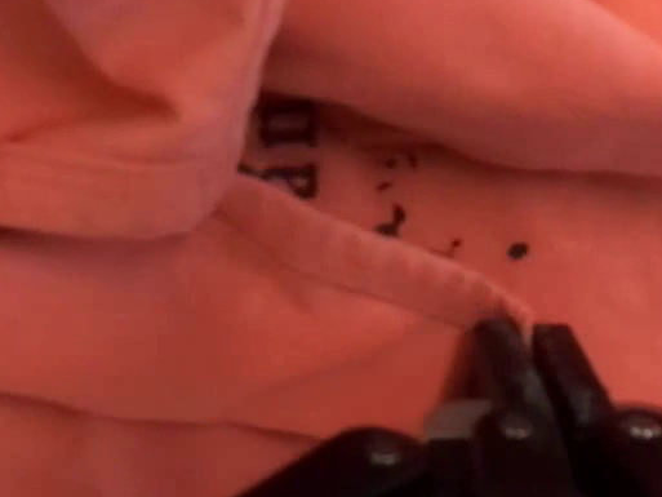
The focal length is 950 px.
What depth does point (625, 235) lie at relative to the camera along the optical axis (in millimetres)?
175

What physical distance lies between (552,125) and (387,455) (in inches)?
2.48

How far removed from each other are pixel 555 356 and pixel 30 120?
0.293 ft

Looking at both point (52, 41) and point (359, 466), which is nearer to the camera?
point (359, 466)

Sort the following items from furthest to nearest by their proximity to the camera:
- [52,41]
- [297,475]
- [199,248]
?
[199,248], [52,41], [297,475]

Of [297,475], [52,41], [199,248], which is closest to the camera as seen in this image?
[297,475]

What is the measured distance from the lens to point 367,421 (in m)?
0.168

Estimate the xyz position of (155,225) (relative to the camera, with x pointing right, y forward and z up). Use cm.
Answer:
(-2.8, 15.1, 0.4)

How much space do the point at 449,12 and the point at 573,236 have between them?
5.2 cm

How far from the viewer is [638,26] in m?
0.161

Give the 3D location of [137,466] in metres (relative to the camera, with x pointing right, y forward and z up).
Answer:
(-0.035, 0.173, -0.040)

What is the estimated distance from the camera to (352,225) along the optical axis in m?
0.166

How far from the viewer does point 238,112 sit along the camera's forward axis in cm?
14.5

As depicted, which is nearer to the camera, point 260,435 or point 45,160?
point 45,160

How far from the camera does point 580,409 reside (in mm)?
135

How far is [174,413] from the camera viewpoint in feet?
0.549

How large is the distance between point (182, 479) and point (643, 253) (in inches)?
3.73

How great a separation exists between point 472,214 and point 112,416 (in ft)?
0.244

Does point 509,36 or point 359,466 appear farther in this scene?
point 509,36

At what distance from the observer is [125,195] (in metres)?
0.146

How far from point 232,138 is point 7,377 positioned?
59 mm

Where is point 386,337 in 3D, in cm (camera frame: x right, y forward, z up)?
(1.0, 16.9, -1.6)

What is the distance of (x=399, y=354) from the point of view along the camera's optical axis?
6.65 inches
